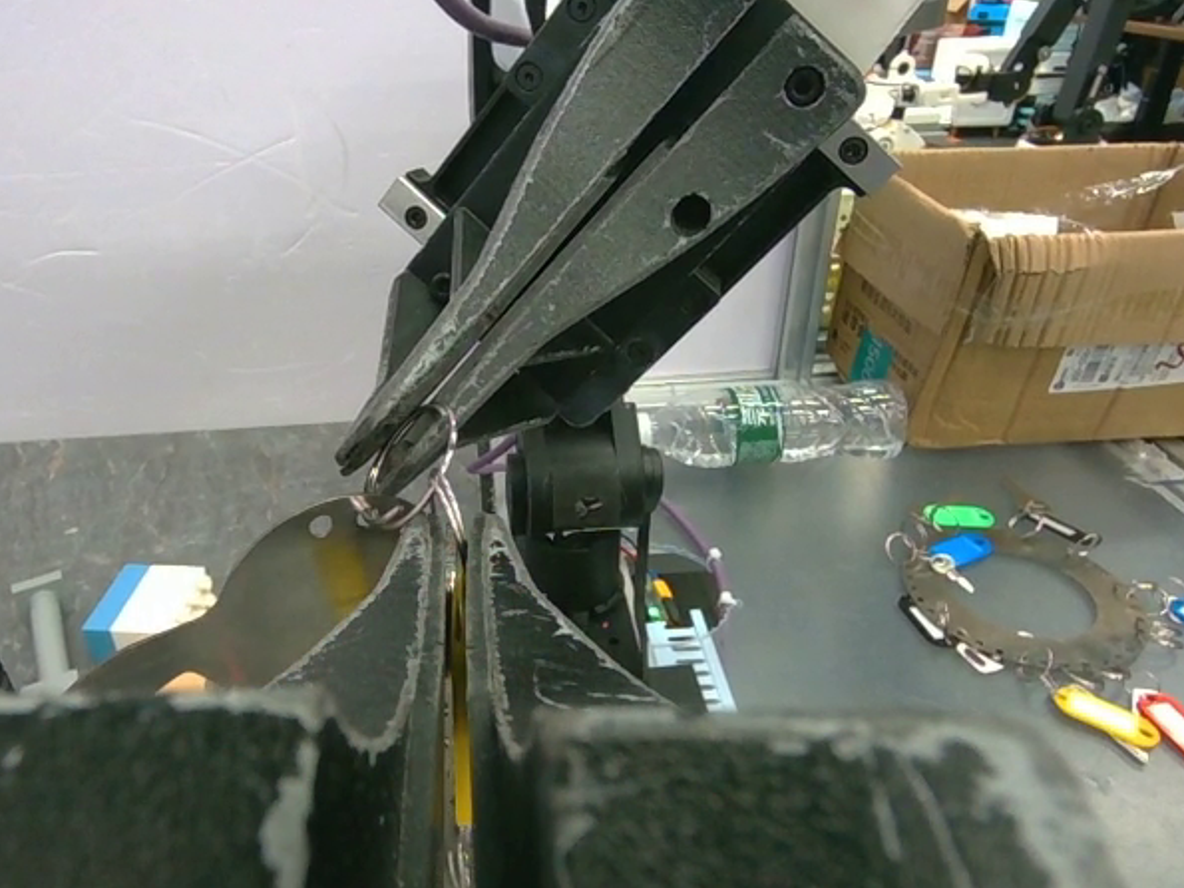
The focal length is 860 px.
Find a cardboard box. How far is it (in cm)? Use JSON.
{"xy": [1047, 287], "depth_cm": 59.8}
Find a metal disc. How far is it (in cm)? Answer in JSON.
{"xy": [1037, 596], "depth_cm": 55.6}
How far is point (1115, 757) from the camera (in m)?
0.452
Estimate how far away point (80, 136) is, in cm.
70.9
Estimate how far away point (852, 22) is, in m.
0.168
